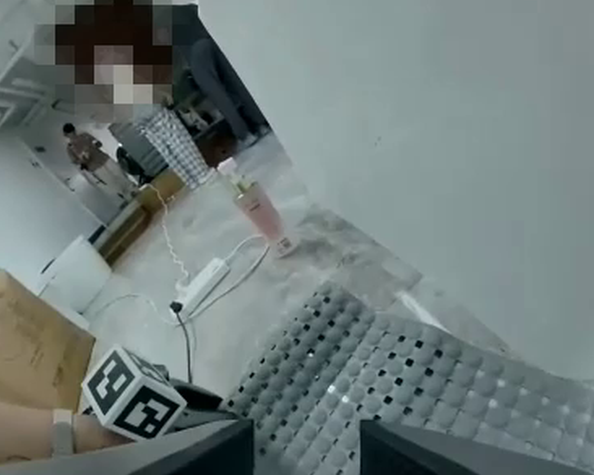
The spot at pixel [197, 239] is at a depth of 1.09 m.
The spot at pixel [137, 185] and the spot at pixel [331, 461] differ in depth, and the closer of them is the spot at pixel [331, 461].
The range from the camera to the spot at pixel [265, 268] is 0.61 m.
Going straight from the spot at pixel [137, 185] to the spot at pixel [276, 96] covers 3.13 m.
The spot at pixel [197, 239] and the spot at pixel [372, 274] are 0.89 m apart.
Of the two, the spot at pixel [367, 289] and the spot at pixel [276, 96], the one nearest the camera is the spot at pixel [367, 289].
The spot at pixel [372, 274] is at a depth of 0.41 m.
